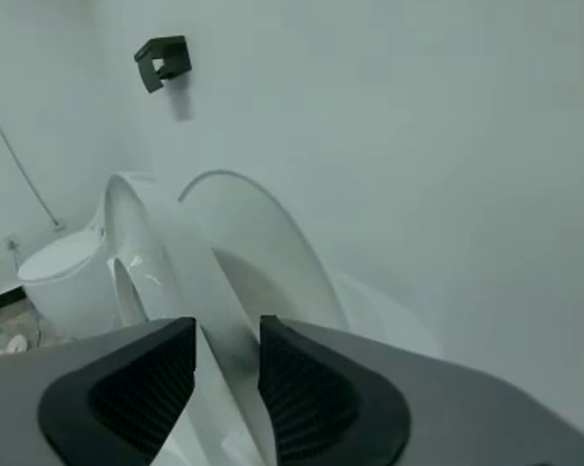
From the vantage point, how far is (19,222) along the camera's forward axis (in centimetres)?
100.5

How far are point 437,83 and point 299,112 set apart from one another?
234 mm

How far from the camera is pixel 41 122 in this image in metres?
0.935

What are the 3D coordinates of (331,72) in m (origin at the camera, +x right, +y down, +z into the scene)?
(0.074, -0.248, 0.361)

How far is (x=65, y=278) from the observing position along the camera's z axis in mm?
729

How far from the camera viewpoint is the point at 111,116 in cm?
122.1

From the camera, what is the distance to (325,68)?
364mm

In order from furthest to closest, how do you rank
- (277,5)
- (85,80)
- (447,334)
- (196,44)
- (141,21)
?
(85,80), (141,21), (196,44), (447,334), (277,5)

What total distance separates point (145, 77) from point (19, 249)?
1484 millimetres

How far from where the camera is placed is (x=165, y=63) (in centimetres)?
54.0

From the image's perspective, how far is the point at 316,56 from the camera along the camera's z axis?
0.360 metres

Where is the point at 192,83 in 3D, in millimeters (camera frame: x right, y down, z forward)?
(-261, -414, 592)

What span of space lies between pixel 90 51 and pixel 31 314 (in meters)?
1.694

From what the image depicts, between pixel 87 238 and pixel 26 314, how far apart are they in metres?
0.813

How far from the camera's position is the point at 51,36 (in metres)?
0.783

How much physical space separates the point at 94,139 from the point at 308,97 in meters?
1.515

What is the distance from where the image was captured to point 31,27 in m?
0.671

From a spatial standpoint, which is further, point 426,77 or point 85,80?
point 85,80

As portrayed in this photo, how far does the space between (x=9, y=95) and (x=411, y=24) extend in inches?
72.80

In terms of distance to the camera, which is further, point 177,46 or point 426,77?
point 177,46

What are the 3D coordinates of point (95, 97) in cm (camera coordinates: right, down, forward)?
(-117.9, -82.6, 112.0)

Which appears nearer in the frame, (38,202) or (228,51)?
(228,51)

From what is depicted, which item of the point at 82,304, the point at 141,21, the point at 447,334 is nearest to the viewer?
the point at 447,334
